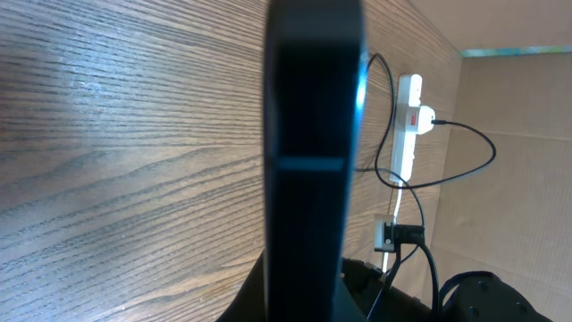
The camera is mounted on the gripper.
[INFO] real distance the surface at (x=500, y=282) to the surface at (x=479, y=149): 742 millimeters
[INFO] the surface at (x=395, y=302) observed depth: 284 millimeters
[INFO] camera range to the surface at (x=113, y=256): 211 millimeters
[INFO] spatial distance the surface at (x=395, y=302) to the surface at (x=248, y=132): 221 millimeters
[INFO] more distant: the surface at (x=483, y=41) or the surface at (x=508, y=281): the surface at (x=508, y=281)
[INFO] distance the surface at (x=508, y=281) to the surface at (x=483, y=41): 672 millimeters
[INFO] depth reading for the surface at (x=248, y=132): 289 millimeters
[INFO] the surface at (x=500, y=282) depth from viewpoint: 242 millimeters
